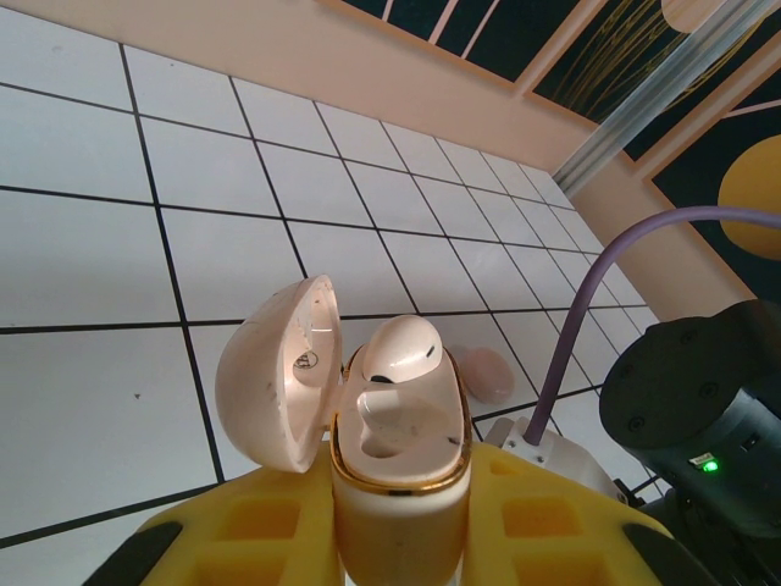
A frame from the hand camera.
### From the camera's view, to reach the lid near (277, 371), which way must the earbud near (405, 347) travel horizontally?
left

### is the earbud less than 0.03 meters across
Answer yes or no.
Yes

